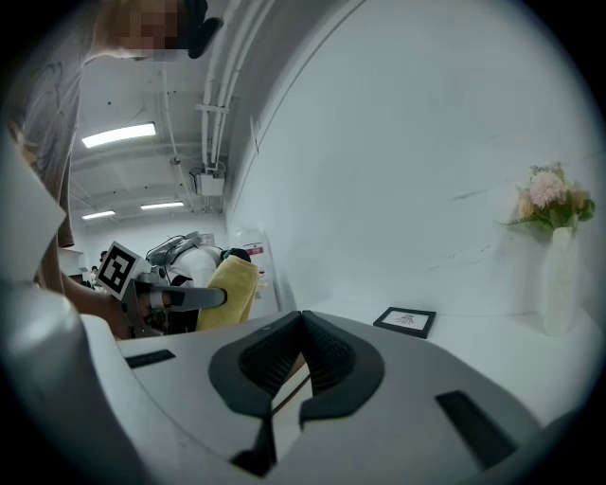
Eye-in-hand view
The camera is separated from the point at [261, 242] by 137.1 centimetres.
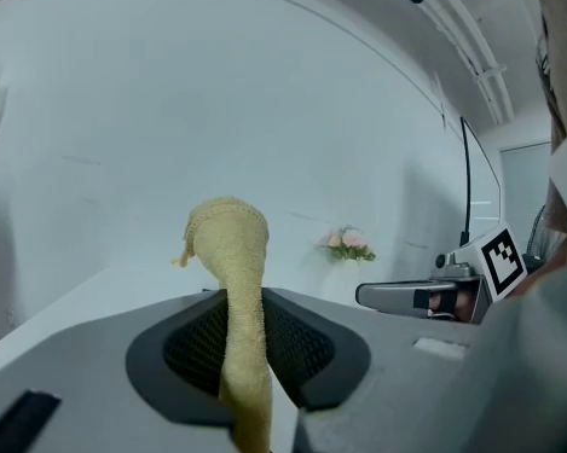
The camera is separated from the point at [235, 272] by 10.4 centimetres.
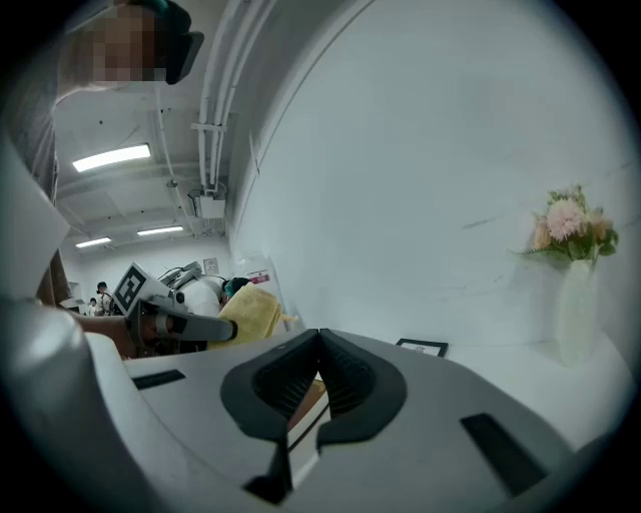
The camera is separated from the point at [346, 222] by 58.5 centimetres.
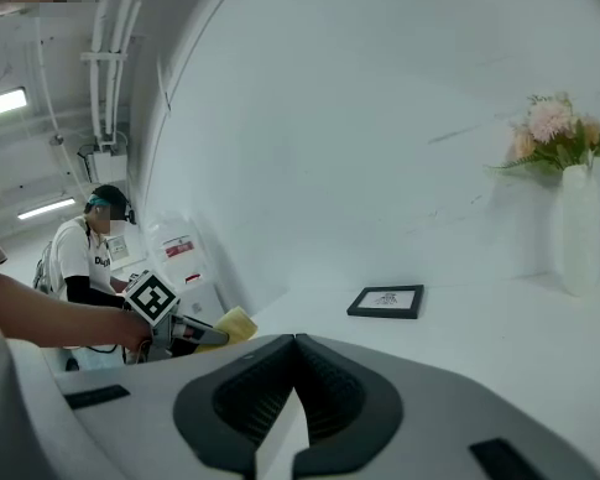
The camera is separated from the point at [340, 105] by 39.9 centimetres.
